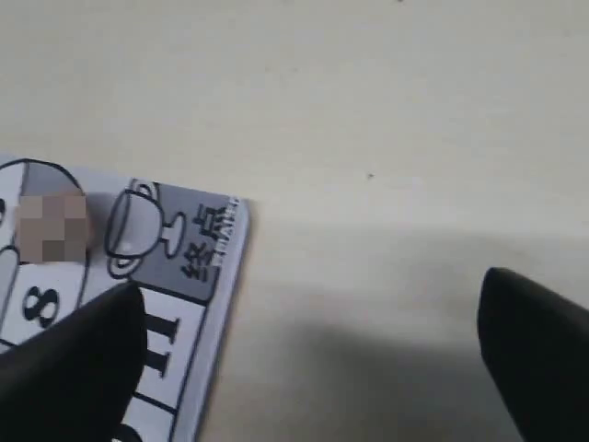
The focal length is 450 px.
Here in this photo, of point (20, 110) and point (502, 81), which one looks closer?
point (502, 81)

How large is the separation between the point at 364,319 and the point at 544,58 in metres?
0.119

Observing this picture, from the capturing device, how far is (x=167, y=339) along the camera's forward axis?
0.203 metres

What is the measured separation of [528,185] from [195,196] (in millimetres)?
138

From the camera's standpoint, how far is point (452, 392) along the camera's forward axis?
161 mm

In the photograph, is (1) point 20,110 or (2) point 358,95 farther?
(1) point 20,110

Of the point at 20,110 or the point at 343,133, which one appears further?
the point at 20,110

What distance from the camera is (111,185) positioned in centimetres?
22.9

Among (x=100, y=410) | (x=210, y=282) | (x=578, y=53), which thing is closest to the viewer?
(x=100, y=410)

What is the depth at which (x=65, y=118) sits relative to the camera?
0.816 ft

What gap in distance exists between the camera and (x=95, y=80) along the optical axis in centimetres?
24.6

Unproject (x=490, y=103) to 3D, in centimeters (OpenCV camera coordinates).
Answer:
(7.5, -3.8, 17.4)

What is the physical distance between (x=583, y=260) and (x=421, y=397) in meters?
0.073

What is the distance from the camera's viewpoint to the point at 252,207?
20.1 cm

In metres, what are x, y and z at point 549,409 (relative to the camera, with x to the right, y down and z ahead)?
(0.051, 0.041, 0.090)

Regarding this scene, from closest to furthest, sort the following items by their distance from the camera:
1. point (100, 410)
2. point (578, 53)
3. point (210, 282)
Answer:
point (100, 410) → point (578, 53) → point (210, 282)

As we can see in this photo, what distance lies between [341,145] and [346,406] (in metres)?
0.103

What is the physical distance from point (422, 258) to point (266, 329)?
0.229ft

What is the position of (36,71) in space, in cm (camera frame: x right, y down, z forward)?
(-14.8, -7.5, 26.3)

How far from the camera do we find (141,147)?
0.746ft

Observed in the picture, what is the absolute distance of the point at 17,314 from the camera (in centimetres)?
23.4

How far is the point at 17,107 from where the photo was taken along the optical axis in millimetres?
263

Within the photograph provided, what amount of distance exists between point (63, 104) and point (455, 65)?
202mm
